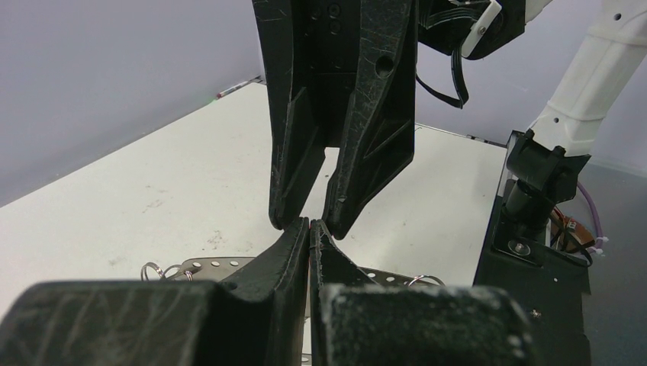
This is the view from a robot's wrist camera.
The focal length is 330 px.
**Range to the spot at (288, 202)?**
16.2 centimetres.

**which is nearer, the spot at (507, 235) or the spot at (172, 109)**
The spot at (507, 235).

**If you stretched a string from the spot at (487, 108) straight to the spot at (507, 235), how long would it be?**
38.0 centimetres.

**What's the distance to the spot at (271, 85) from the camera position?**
16.4 centimetres.

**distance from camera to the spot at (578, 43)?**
61.8 centimetres.

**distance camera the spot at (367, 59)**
14.5 centimetres.

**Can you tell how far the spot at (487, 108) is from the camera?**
76.4 centimetres.

